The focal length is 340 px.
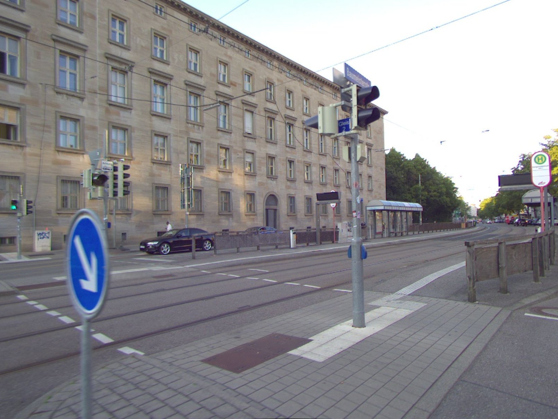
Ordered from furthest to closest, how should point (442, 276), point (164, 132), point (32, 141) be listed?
point (164, 132)
point (32, 141)
point (442, 276)

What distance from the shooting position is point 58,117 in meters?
24.4

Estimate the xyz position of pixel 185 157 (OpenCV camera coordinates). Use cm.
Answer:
(-834, -441, 3095)

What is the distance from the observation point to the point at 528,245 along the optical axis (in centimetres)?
747

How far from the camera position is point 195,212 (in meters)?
31.6

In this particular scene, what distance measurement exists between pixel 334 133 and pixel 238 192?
1216 inches

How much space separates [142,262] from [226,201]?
67.9 ft

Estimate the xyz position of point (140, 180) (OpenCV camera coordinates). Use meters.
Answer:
(-11.04, -2.22, 27.87)

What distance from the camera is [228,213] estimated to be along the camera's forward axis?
34.4 meters

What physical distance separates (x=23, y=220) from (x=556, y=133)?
2322 inches

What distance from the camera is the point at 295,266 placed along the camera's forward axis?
39.5 feet

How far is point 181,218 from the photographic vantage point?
100.0ft

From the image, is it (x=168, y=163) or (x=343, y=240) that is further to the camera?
(x=168, y=163)

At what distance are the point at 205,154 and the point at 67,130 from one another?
11.3 metres

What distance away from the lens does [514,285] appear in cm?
713

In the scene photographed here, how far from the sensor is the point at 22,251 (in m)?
21.1

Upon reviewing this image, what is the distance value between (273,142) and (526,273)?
109ft

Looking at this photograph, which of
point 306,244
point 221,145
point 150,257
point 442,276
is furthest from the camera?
point 221,145

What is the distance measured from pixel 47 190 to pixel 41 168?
4.62ft

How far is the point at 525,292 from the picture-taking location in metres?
6.50

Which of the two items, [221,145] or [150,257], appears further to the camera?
[221,145]

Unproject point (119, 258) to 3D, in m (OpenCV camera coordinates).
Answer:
(-7.46, 2.21, 16.36)

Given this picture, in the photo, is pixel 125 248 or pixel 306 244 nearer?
pixel 306 244
